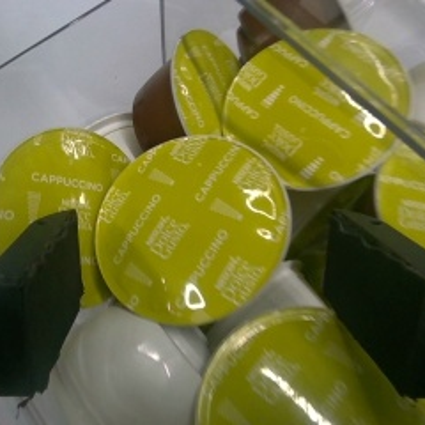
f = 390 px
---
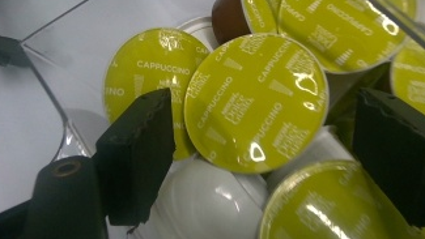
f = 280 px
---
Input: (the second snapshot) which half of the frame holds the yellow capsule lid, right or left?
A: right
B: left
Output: A
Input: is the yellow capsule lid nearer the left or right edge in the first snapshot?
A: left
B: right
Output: B
